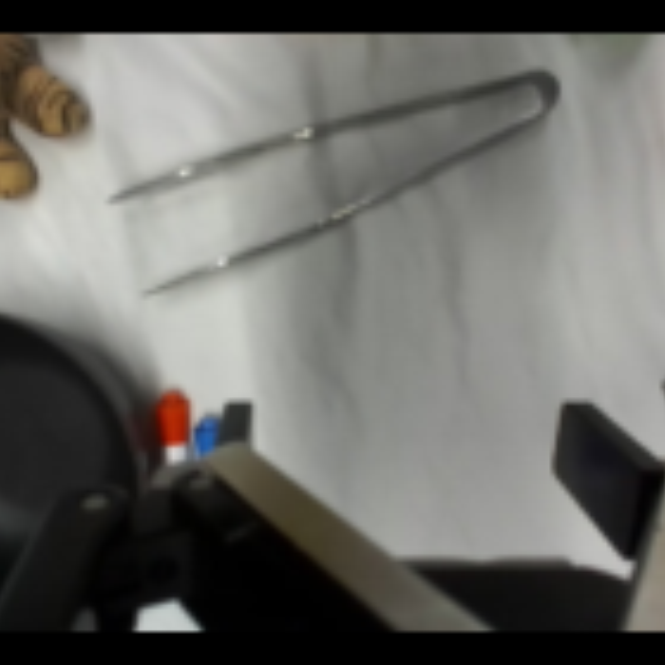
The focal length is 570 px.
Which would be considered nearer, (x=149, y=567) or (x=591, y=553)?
(x=149, y=567)

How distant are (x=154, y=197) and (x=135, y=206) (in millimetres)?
12

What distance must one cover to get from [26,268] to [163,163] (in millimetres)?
100

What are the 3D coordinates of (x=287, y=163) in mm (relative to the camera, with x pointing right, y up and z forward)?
(-25, 91, 311)

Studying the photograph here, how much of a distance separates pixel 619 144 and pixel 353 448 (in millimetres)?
216

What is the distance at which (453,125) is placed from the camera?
30.9cm

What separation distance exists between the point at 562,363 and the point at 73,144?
29.6 centimetres

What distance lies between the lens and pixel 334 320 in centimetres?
32.4

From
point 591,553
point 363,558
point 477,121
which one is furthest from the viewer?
point 591,553

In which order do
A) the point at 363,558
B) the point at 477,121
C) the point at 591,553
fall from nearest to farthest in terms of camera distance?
the point at 363,558 → the point at 477,121 → the point at 591,553

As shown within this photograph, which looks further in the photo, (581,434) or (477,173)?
(477,173)

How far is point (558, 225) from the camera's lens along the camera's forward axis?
317 mm

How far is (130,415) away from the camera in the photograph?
0.284 metres

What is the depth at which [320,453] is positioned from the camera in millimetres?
336

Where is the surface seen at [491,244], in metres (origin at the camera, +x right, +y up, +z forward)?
(0.085, 0.048, 0.318)

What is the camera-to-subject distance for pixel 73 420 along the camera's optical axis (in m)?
0.329

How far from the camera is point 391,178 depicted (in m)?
0.312

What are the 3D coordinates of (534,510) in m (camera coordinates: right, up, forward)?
(0.117, -0.104, 0.343)

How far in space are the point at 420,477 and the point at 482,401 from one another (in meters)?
0.057

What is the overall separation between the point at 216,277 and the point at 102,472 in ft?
0.445

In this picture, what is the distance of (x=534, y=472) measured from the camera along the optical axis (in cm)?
33.9

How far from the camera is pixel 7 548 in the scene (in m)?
0.330

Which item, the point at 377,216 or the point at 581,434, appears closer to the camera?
the point at 581,434
